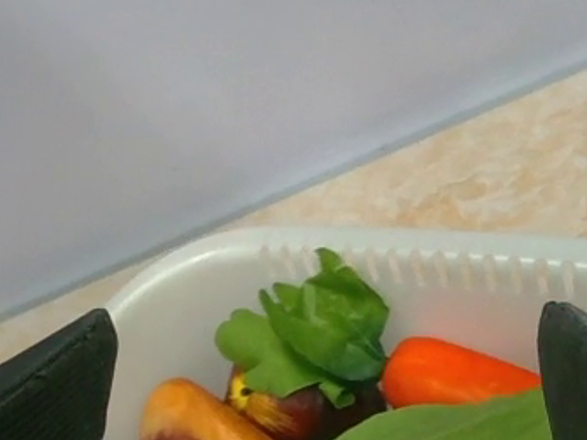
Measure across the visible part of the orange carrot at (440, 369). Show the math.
True size ≈ 6.5 cm
Opposite edges: (383, 373), (516, 365)
Size in the image = √((516 - 383)² + (373 - 365)²) = 133 px
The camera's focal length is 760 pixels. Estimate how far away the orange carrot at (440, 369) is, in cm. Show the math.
Distance = focal length × true size / size in the image = 760 × 6.5 / 133 = 37.1 cm
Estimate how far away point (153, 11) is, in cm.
55.4
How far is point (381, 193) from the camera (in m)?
0.623
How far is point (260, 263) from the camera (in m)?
0.397
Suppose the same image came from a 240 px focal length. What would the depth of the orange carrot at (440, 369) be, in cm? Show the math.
Distance = focal length × true size / size in the image = 240 × 6.5 / 133 = 11.7 cm
